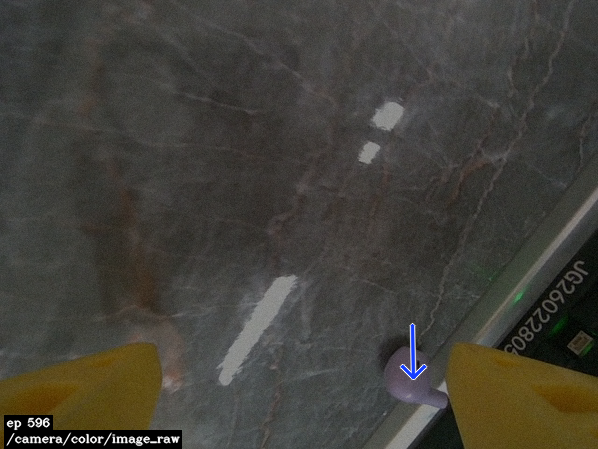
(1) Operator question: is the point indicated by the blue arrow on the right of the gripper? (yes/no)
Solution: yes
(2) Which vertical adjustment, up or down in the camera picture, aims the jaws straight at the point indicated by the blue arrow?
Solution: down
